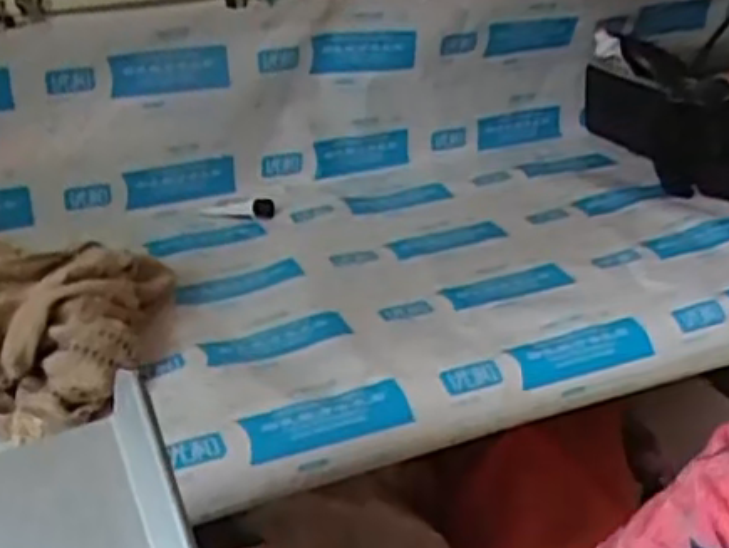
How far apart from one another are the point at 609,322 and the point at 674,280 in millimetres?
92

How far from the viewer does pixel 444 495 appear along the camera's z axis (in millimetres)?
862

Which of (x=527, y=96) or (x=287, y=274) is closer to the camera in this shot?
(x=287, y=274)

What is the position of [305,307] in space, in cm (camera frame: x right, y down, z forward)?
(-4.2, 2.4, 72.0)

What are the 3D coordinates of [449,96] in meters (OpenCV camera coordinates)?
(0.086, -0.178, 1.000)

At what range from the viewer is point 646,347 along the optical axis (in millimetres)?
670

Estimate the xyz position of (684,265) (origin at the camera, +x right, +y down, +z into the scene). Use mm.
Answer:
(248, -7, 764)

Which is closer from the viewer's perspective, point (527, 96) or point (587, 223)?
point (587, 223)

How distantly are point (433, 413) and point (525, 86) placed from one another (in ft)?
1.706

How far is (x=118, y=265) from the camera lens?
70.6 centimetres

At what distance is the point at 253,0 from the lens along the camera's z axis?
88.0cm

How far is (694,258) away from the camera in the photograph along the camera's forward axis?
773 millimetres

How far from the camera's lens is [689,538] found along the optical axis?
27.1cm

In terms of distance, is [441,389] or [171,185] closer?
[441,389]

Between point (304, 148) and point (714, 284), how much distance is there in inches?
16.16

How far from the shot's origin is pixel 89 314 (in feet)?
2.113

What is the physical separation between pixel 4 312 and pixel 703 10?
79.8 cm

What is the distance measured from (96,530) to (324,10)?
1.972 feet

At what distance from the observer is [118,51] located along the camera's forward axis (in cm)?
85.6

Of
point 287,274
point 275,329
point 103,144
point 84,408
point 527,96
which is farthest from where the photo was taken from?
point 527,96

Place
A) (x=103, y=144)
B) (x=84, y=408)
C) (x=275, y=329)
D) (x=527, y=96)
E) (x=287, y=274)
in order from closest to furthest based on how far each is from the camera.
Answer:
(x=84, y=408)
(x=275, y=329)
(x=287, y=274)
(x=103, y=144)
(x=527, y=96)

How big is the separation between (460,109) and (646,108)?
18.7 cm

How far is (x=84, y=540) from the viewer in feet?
1.386
